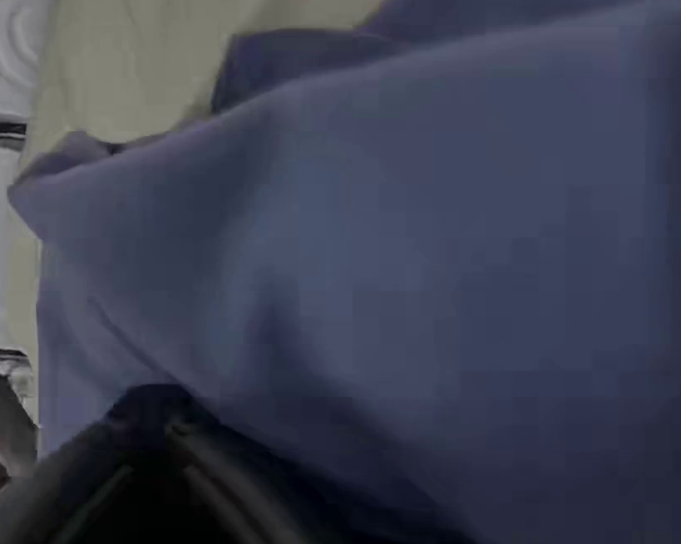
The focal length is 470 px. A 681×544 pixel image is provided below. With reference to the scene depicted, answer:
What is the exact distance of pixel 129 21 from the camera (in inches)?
11.08

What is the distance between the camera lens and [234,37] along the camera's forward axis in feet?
0.484

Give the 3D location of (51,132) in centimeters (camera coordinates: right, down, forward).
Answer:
(-37.8, -18.3, 52.3)

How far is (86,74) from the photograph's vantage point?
0.382 meters

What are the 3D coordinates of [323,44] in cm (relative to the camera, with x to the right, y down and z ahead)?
(-0.2, -6.1, 12.1)

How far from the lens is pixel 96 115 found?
12.71 inches

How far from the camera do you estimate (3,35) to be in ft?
3.142

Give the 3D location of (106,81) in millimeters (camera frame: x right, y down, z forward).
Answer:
(-175, -147, 309)

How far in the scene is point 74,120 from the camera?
1.296 feet

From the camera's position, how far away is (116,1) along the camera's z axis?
1.066 ft

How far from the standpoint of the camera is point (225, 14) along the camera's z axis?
0.170 metres

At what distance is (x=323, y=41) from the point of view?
0.121m
